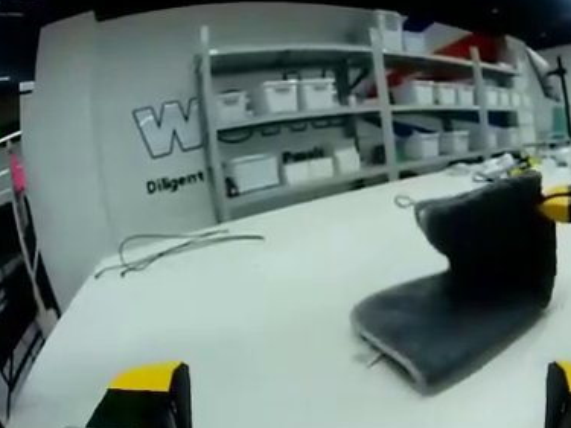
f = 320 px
| depth reading for the surface at column 449, row 393 | 22.2 cm |
| the surface at column 163, row 244 depth (from camera) | 108.1 cm |
| est. distance the surface at column 221, row 402 to the surface at column 421, row 101 | 324.7 cm |
| distance camera to the surface at column 127, row 182 | 257.2 cm |
